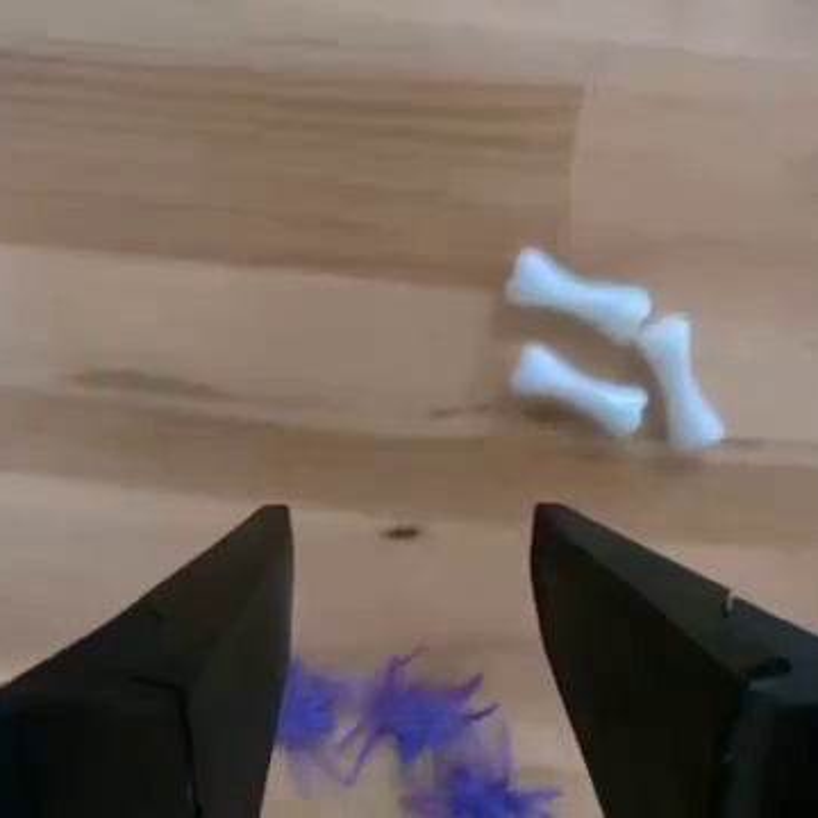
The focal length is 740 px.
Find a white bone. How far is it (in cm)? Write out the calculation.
Position in the image: (607, 305)
Edge pixels: (514, 270), (641, 320)
Apparent size = √((641 − 514)² + (320 − 270)²) = 136 px
Actual size ≈ 2.5 cm
Depth = focal length × actual size ÷ apparent size = 740 × 2.5 ÷ 136 = 13.6 cm
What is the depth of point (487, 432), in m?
0.142
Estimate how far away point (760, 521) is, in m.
0.144
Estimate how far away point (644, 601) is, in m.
0.073
